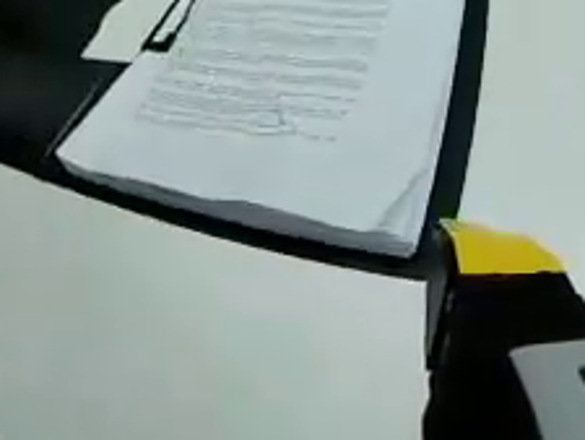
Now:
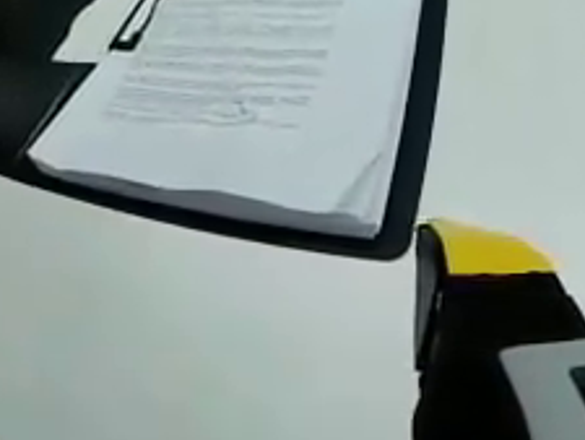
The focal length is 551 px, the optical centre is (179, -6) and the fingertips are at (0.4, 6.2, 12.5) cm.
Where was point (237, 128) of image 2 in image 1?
[275, 139]
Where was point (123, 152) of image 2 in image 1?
[155, 156]
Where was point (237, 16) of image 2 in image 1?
[276, 23]
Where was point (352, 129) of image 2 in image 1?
[392, 145]
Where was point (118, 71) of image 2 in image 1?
[151, 73]
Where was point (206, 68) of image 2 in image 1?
[243, 75]
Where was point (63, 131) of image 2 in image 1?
[93, 132]
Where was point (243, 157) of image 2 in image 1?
[280, 168]
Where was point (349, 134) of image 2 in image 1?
[390, 150]
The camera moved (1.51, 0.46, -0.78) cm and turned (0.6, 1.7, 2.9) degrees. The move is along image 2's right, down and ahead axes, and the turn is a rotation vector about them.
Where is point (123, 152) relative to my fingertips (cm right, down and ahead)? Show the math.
In image 1: (155, 156)
Lens distortion: too large to triangulate
Estimated depth ≈ 31.1 cm
Right of the camera ≈ -3.3 cm
Down from the camera ≈ 9.2 cm
From the fingertips = (right, down, depth) - fingertips = (-3.3, 9.2, 31.1) - (0.4, 6.2, 12.5) = (-3.7, 3.0, 18.6) cm
Between the fingers? no
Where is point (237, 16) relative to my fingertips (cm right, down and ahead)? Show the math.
In image 1: (276, 23)
Lens distortion: small
Without the rotation = (276, 23) rotated by (-0.6, -1.7, -2.9) degrees = (261, 24)
Disparity in x = 261 - 237 = 24 px
Pixels from centre = 261 - 179 = 82 px
Depth = (focal length * move right - pixels from centre * move ahead) / disparity = (551 * 1.51 - 82 * (-0.78)) / 24 = (832.01 - (-63.96)) / 24 = 895.97 / 24 = 37.3 cm
Right of the camera = (x - centre x) * depth / focal length = (237 - 179) * 37.3 / 551 = 3.9 cm
Down from the camera = (y - centre y) * depth / focal length = (16 - (-6)) * 37.3 / 551 = 1.5 cm
From the fingertips = (right, down, depth) - fingertips = (3.9, 1.5, 37.3) - (0.4, 6.2, 12.5) = (3.5, -4.7, 24.8) cm
Between the fingers? no
